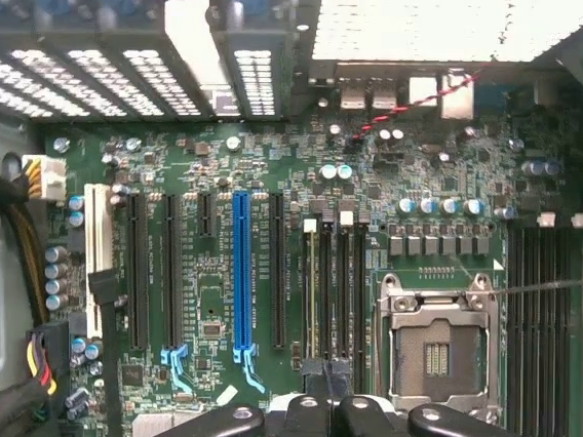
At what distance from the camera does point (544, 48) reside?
19.4 cm

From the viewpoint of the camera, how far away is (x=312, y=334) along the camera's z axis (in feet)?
0.778

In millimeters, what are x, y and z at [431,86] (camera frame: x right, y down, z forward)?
(75, -70, 216)

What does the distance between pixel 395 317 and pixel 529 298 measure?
0.269ft

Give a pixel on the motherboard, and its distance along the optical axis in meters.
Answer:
[207, 189], 0.241 meters

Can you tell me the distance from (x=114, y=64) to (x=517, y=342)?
0.845 ft

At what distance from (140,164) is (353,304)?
151 mm

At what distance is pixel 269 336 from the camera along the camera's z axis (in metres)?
0.239

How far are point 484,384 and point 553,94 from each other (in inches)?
6.78

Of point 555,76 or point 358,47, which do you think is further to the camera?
point 555,76

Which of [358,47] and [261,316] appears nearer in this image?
[358,47]

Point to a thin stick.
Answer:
[311, 291]

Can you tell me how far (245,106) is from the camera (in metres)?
0.213

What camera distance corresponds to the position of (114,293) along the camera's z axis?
222 mm

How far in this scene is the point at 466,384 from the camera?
0.237 meters

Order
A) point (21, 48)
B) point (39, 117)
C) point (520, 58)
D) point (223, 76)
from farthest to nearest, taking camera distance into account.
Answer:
1. point (39, 117)
2. point (520, 58)
3. point (223, 76)
4. point (21, 48)

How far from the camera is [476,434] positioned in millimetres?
89

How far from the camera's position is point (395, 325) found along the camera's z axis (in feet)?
0.767

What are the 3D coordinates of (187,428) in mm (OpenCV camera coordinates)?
(-24, 48, 91)

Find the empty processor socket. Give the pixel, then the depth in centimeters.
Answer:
(438,348), 23.9 centimeters
